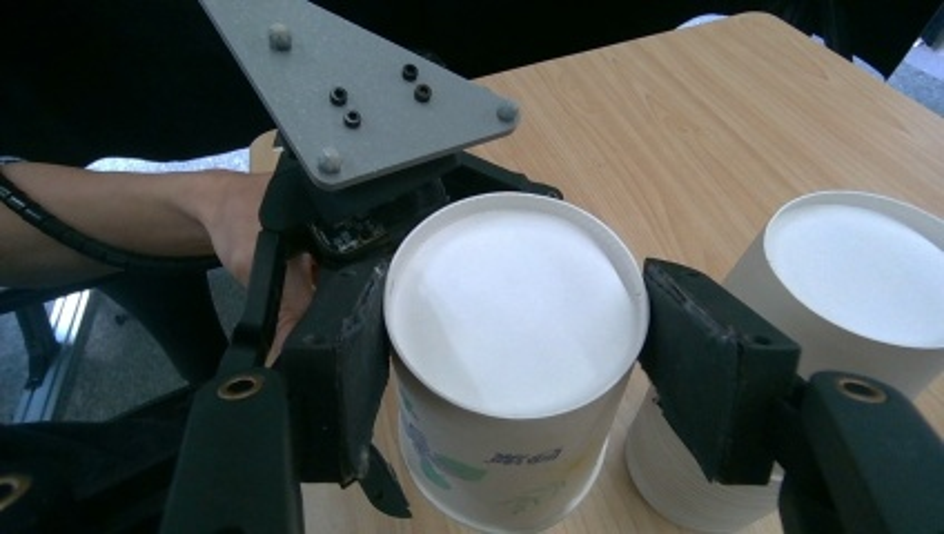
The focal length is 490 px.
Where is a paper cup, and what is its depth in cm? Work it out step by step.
Position in the image: (515, 303)
Endpoints: (395, 362), (633, 362)
Span in pixels = 633 - 395 = 238 px
Physical span ≈ 4.1 cm
Distance from the camera = focal length × physical span / span in pixels = 490 × 4.1 / 238 = 8.4 cm
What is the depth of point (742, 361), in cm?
6.8
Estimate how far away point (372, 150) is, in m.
0.121
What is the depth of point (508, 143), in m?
0.454
